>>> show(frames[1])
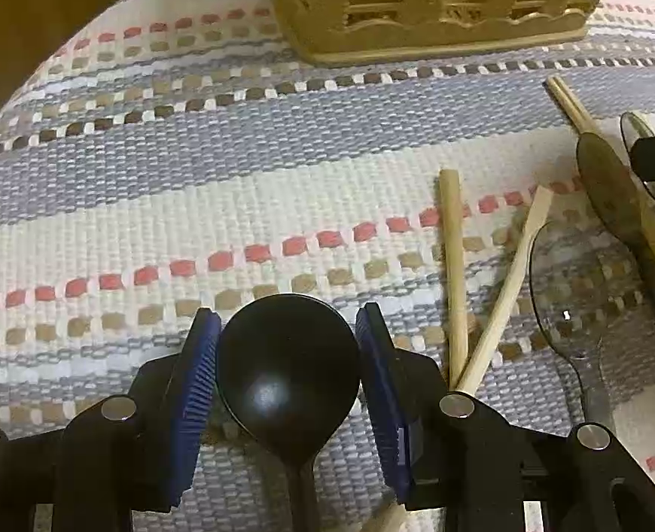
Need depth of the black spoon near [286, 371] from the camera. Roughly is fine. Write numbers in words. eleven centimetres
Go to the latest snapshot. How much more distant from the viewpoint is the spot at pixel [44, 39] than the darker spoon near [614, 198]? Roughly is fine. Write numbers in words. sixteen centimetres
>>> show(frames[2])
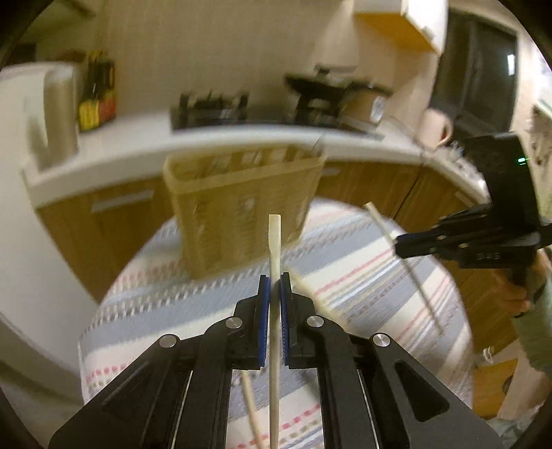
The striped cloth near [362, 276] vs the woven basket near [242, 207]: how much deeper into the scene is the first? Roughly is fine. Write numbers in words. nine centimetres
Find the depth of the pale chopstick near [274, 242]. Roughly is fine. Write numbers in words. thirteen centimetres
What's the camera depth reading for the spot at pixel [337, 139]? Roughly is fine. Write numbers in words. fifty centimetres
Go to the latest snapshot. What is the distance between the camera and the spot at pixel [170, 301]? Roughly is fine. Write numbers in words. twenty-three centimetres
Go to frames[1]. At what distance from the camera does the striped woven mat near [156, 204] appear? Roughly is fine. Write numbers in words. sixteen centimetres
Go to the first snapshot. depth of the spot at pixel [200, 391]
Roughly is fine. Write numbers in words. ten centimetres
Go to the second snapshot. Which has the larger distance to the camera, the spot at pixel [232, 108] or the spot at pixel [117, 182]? the spot at pixel [232, 108]
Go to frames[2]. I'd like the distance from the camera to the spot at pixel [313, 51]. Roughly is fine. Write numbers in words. seventy-nine centimetres
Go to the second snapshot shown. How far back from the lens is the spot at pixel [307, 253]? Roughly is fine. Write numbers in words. thirty-three centimetres
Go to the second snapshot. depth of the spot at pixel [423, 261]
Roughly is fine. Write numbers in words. thirty-five centimetres
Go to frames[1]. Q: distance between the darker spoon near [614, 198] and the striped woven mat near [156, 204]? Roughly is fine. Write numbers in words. nineteen centimetres
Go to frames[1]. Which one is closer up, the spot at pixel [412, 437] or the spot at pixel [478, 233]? the spot at pixel [412, 437]
